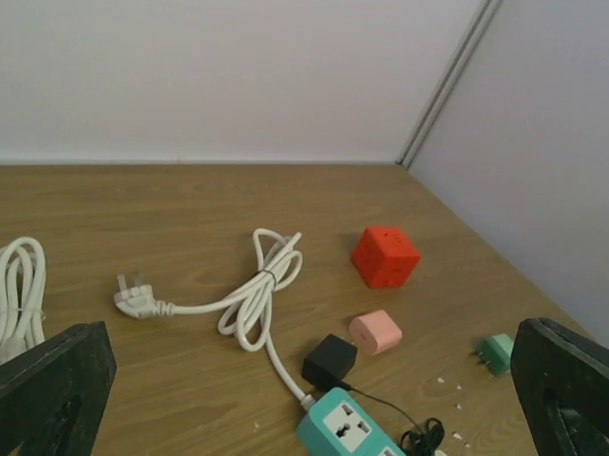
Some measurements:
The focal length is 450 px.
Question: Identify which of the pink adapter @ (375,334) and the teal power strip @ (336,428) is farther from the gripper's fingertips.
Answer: The pink adapter.

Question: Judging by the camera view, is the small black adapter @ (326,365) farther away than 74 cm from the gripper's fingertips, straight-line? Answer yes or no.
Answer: No.

